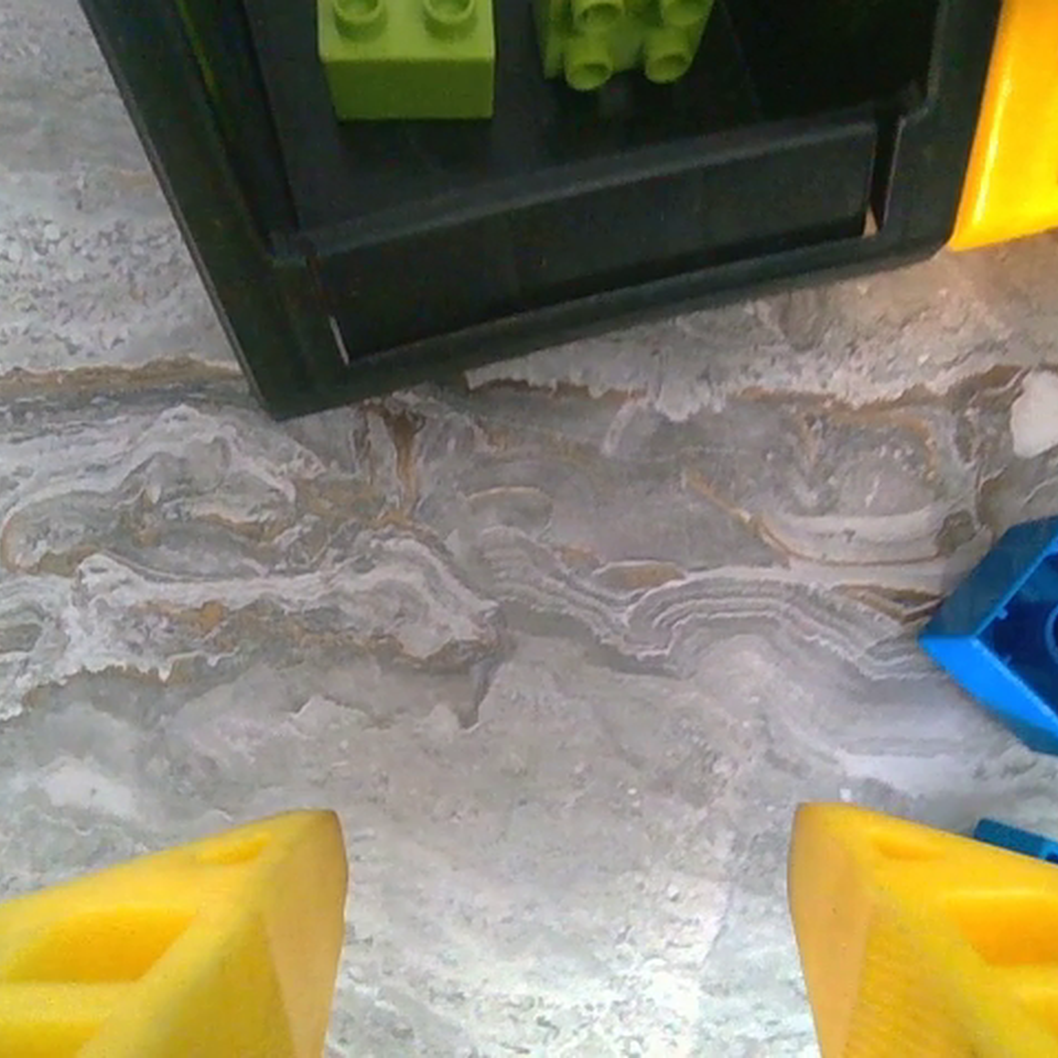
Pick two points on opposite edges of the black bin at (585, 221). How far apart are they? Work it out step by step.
Actual size ≈ 12.1 cm
Opposite edges: (175, 208), (955, 208)
Size in the image = 955 − 175 = 780 px
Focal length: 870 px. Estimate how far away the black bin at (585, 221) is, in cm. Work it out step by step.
Depth = focal length × actual size ÷ size in the image = 870 × 12.1 ÷ 780 = 13.5 cm
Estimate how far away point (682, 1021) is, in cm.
15.6
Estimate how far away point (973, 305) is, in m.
0.181
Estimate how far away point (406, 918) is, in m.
0.155
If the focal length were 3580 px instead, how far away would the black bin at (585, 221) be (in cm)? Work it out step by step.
Depth = focal length × actual size ÷ size in the image = 3580 × 12.1 ÷ 780 = 55.5 cm
